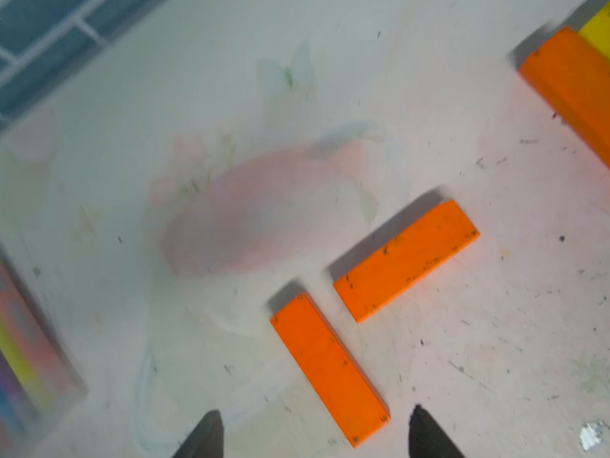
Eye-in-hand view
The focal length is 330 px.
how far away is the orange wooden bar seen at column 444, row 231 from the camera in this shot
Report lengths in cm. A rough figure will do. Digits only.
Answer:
20
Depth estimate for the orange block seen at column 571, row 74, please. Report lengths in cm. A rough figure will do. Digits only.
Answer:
19
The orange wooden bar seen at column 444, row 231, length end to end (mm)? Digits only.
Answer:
88
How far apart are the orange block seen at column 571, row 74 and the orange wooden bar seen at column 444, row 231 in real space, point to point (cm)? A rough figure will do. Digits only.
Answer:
11
